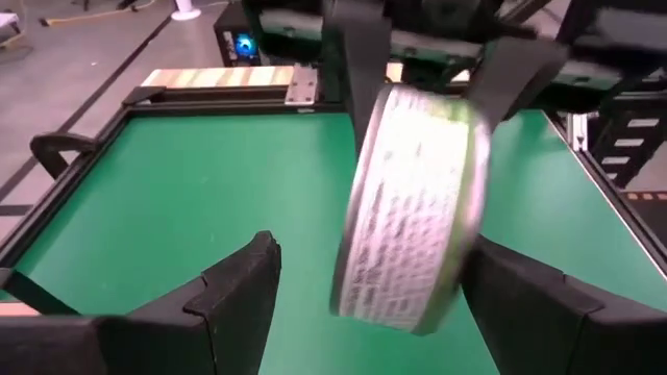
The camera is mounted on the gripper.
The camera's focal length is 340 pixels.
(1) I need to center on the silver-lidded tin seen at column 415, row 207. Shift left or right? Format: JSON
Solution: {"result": "right"}
